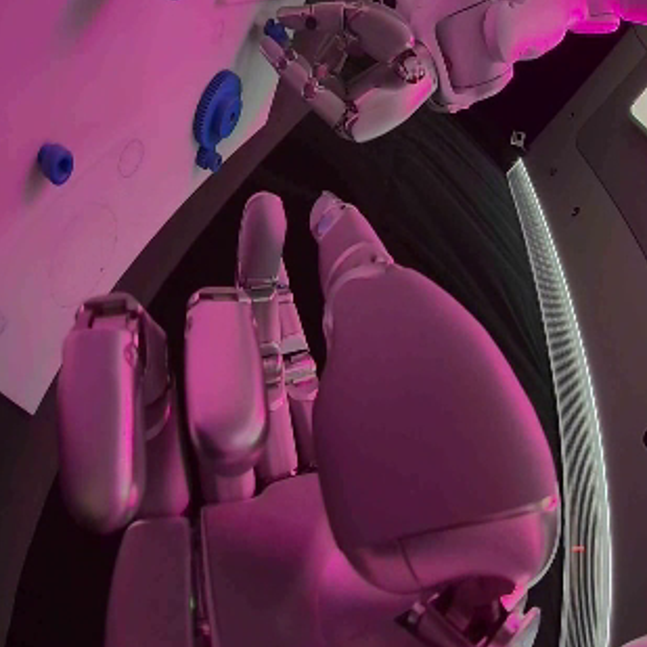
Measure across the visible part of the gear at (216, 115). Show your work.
True span ~ 7.8 cm
Endpoints: (200, 166), (231, 73)
Span in pixels = sqrt((231 - 200)**2 + (166 - 73)**2) = 98 px
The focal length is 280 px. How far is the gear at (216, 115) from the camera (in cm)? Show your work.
Depth = focal length * true span / span in pixels = 280 * 7.8 / 98 = 22.3 cm
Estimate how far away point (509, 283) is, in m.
1.517
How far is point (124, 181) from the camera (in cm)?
15.8
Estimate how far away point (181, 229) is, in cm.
30.0
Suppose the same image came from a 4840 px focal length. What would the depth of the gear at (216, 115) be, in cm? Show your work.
Depth = focal length * true span / span in pixels = 4840 * 7.8 / 98 = 385.2 cm
